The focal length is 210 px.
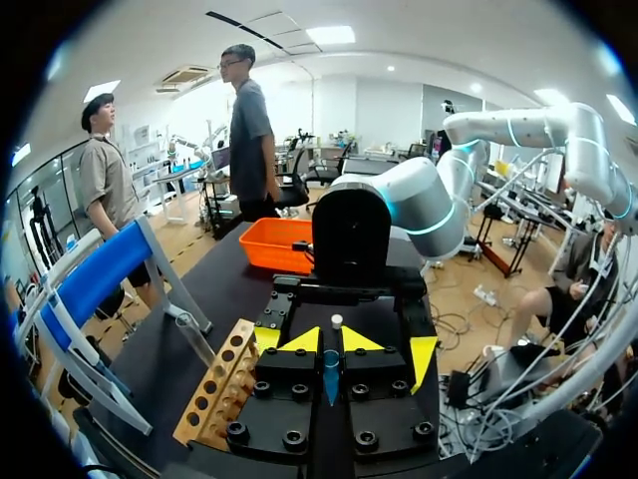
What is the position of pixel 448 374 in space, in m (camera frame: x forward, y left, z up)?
(0.950, -0.703, -0.740)

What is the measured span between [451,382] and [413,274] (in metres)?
1.066

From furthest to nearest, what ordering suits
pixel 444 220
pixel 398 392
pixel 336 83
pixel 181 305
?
1. pixel 336 83
2. pixel 181 305
3. pixel 444 220
4. pixel 398 392

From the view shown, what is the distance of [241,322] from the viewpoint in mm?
321

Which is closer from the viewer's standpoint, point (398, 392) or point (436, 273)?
point (398, 392)

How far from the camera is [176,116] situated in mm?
3215

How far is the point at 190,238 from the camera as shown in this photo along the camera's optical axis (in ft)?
7.426

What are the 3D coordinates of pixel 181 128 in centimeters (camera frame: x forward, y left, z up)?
(347.2, 347.7, 286.8)

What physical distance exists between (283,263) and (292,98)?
205.68 inches

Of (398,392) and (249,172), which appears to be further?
(249,172)

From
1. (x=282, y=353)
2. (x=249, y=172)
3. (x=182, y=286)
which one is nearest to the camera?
(x=282, y=353)

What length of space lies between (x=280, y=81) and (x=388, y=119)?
2.790 meters

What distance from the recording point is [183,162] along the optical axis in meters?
2.610

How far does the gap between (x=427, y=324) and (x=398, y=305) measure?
0.039 m

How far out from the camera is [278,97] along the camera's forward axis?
13.670 feet

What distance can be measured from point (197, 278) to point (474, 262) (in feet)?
7.755

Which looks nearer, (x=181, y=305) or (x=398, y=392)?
(x=398, y=392)

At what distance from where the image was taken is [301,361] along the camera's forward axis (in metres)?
0.079

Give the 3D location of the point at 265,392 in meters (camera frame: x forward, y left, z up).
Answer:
(0.064, 0.024, -0.054)

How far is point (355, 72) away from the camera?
3.348 m

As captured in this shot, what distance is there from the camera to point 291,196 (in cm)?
189.4

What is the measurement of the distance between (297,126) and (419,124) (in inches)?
116.31

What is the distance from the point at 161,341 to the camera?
338 millimetres
